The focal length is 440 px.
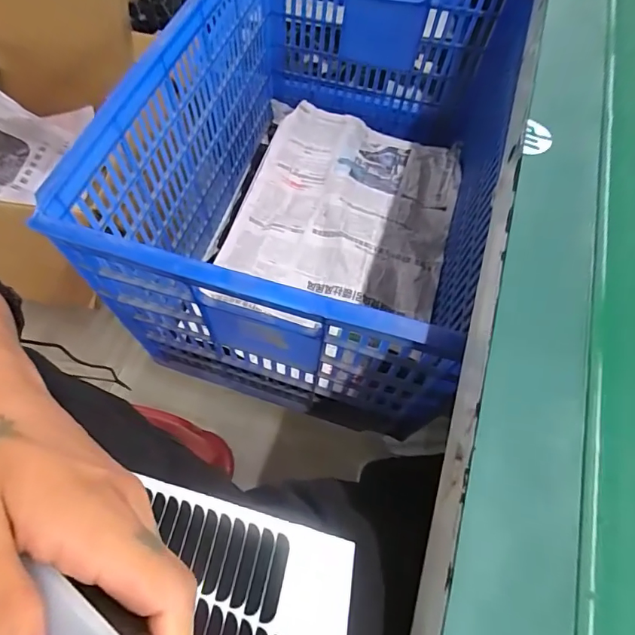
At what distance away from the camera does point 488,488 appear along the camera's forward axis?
0.236 metres

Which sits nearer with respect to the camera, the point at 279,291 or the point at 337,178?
the point at 279,291

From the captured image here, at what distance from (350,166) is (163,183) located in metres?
0.353

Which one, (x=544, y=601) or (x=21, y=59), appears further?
(x=21, y=59)

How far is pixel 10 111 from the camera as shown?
792mm

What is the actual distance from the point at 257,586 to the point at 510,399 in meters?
0.164

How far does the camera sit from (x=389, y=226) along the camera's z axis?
0.751 metres

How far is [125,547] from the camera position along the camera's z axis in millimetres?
151

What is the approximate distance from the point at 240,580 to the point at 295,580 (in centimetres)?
3.0

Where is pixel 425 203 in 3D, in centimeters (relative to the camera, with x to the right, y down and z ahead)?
(18.8, -20.5, 77.9)

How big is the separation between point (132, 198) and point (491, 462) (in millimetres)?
488

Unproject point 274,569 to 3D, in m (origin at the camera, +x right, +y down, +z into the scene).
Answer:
(-0.023, 0.123, 0.231)

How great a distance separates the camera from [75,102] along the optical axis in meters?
1.082

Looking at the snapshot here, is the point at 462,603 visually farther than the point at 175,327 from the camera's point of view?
No

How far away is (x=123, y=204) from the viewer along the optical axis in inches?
20.28

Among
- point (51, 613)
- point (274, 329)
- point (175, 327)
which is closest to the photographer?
point (51, 613)

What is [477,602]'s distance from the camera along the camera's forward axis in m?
0.218

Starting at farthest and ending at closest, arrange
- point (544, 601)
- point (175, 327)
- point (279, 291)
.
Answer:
point (175, 327)
point (279, 291)
point (544, 601)

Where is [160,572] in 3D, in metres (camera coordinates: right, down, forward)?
(-0.053, 0.084, 0.153)

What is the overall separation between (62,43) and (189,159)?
2.361 ft

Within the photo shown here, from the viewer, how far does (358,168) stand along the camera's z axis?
79.8 centimetres

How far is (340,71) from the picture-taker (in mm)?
998

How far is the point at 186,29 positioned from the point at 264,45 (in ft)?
1.073
